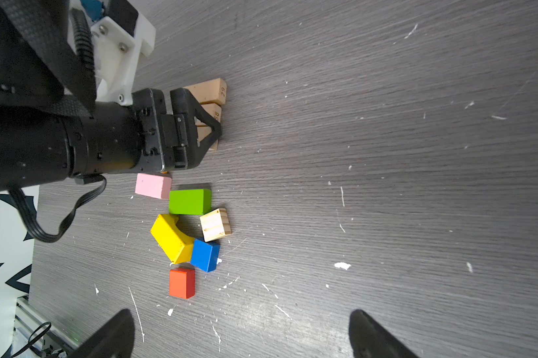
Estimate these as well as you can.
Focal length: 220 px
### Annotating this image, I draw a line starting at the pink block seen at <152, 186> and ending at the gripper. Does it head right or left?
right

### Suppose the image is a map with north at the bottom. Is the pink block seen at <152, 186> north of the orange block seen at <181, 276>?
no

